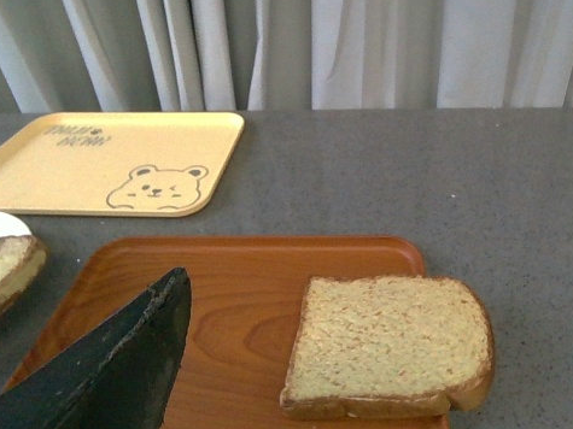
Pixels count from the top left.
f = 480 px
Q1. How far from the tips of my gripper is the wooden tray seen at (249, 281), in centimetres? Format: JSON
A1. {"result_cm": 34.8}

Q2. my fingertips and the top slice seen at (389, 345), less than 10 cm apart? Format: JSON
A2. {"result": false}

